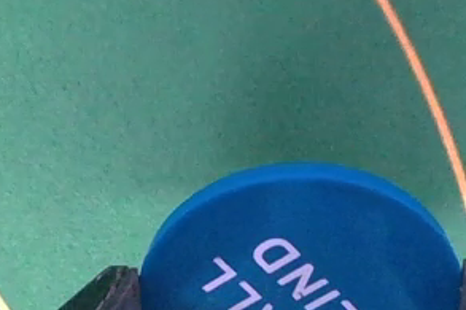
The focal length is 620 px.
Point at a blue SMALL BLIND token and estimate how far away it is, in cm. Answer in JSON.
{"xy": [302, 280], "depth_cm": 9.0}
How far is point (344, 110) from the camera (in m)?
0.120
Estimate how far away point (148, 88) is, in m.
0.121
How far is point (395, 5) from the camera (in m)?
0.117
